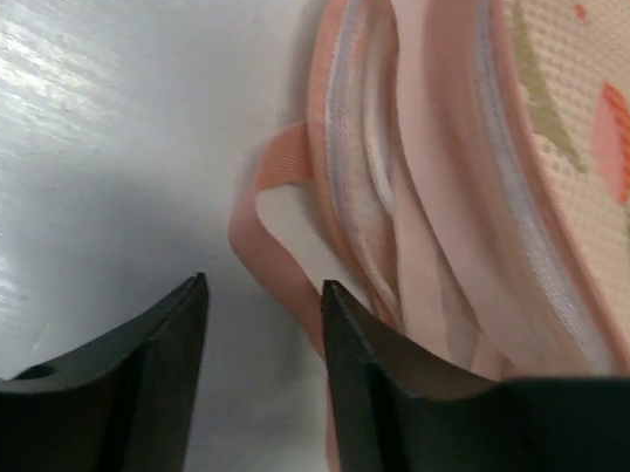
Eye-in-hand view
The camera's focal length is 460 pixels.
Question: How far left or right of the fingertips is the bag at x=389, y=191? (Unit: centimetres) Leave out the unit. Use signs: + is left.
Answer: -3.8

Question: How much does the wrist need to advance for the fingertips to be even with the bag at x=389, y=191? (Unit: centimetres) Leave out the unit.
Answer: 1.7

